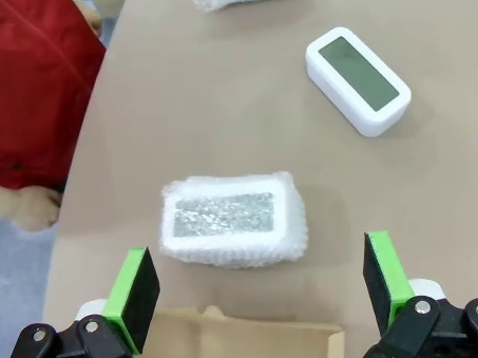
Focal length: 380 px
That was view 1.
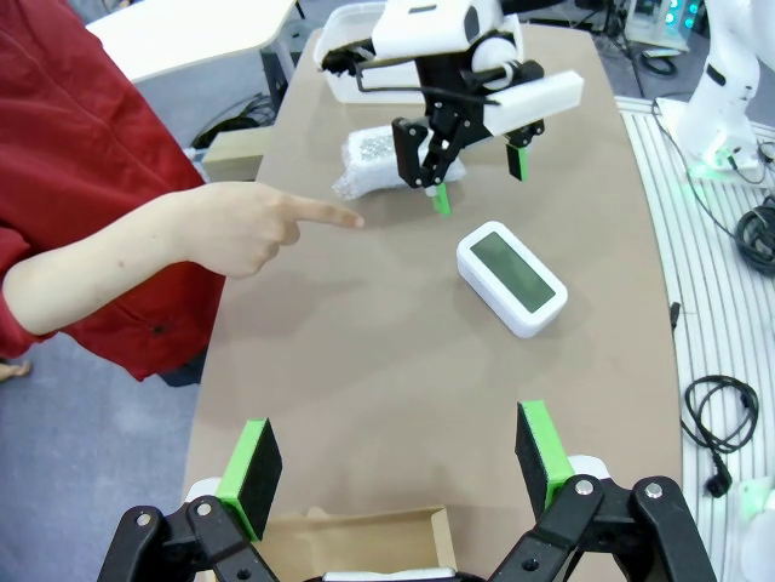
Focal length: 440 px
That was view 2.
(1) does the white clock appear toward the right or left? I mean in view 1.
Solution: right
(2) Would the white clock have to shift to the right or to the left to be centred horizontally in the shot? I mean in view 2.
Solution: left
